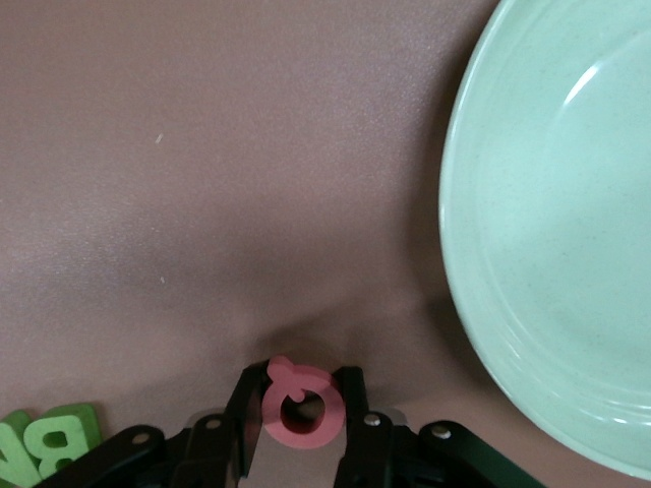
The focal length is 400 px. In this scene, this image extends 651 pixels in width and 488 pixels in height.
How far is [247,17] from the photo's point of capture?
133mm

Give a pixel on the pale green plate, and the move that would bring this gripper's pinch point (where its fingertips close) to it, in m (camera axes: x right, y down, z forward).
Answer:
(559,225), offset (0.093, -0.067, -0.026)

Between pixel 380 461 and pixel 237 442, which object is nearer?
pixel 380 461

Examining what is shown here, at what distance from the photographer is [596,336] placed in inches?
5.66

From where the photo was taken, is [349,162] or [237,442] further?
[349,162]

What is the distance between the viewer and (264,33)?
5.27 inches

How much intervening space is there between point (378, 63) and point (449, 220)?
60mm

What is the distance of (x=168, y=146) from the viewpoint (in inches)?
5.54

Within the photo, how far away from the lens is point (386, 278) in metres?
0.147

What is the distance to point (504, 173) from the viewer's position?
5.30 inches

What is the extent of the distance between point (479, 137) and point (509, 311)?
6.1cm

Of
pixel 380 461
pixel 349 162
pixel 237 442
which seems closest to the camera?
pixel 380 461

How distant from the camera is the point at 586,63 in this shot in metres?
0.129

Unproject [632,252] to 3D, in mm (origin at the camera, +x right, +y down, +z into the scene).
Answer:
(109, 3, 140)

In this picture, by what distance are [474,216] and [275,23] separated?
0.309 feet

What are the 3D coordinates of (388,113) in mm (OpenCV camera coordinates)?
(21, -46, 137)

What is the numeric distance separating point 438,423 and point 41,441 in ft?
0.502

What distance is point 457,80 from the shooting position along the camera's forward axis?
0.441ft
